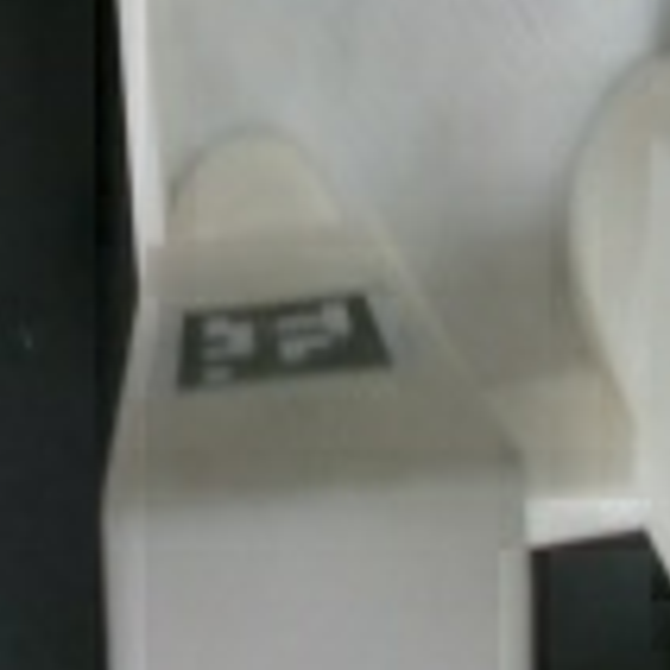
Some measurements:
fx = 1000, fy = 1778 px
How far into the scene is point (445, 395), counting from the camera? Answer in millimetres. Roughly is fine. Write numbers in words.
eighty-seven millimetres
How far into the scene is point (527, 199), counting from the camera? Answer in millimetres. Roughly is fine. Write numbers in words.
one hundred seventy-one millimetres
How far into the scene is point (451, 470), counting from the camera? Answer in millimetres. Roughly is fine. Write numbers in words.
seventy-six millimetres
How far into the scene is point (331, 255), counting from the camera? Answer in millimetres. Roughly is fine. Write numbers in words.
one hundred twenty-six millimetres
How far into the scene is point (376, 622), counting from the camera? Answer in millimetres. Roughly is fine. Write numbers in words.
seventy-six millimetres
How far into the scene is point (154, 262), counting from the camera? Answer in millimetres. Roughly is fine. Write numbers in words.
one hundred thirty-three millimetres
